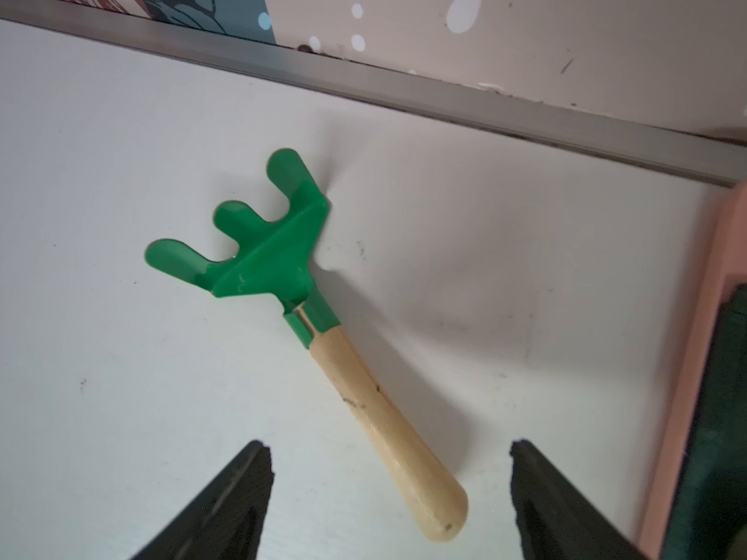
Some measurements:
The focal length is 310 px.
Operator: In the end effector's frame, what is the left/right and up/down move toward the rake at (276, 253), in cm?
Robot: 5.2 centimetres left and 3.2 centimetres up
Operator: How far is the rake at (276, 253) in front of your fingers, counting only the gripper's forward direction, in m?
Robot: 0.074 metres
